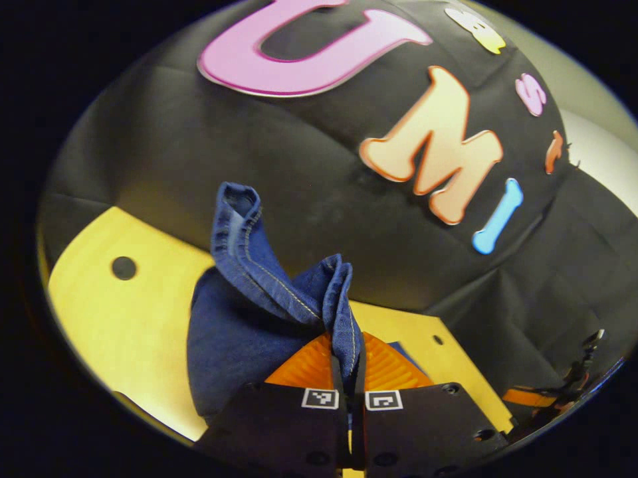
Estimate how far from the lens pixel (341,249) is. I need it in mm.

Estimated at 435 mm.

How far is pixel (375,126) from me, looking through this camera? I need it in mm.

It's roughly 279 mm from the lens.

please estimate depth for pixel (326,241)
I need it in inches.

The camera is 16.5 in from pixel (326,241).

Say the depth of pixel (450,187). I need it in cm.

The camera is 35.8 cm from pixel (450,187).

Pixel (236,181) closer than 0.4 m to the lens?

yes

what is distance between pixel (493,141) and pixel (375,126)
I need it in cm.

27.8 cm or so.

